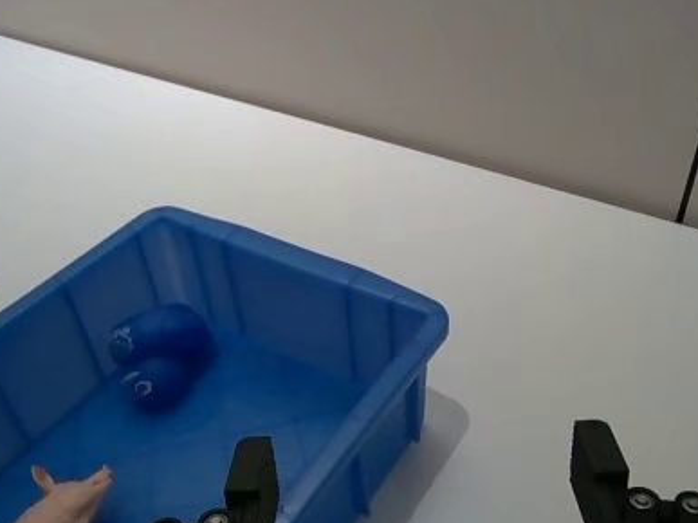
- How far away does the point at (x=114, y=114) sit from the point where this was shot?
- 0.634m
- the point at (x=466, y=175) vs the point at (x=64, y=446), which is further away
- the point at (x=466, y=175)
- Is the distance from the camera to the point at (x=534, y=298) smaller than the distance from the camera to the point at (x=439, y=31)? Write 1 for yes and 0 for no.
- 1
- Please tell me whether the point at (x=356, y=302) or the point at (x=480, y=329) is farther from the camera.
- the point at (x=480, y=329)
